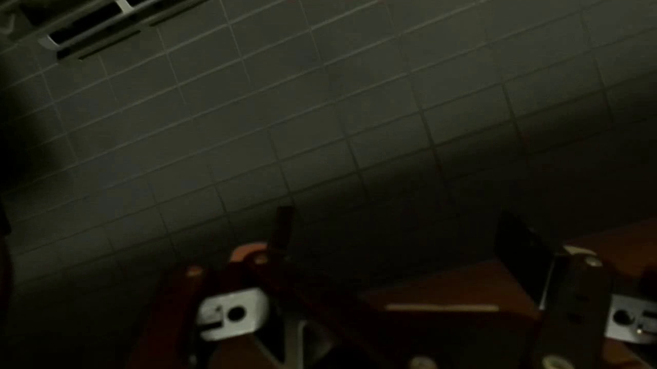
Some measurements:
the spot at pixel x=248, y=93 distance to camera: 49.8 cm
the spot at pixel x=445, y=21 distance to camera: 44.7 cm
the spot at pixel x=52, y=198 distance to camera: 57.4 cm
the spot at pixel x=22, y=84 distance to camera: 55.5 cm
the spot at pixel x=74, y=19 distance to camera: 44.0 cm
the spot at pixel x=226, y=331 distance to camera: 11.2 cm
